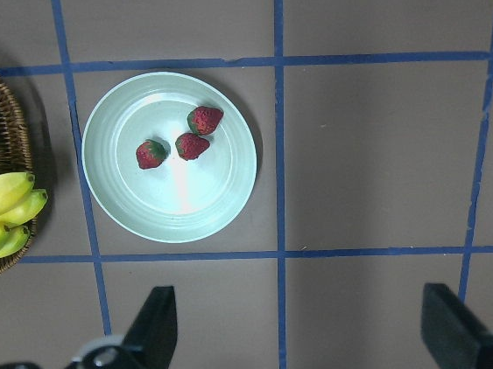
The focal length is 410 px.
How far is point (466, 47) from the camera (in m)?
0.454
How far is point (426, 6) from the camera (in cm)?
44.2
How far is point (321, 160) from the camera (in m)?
0.491
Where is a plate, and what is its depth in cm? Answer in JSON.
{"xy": [175, 204], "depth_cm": 50.2}
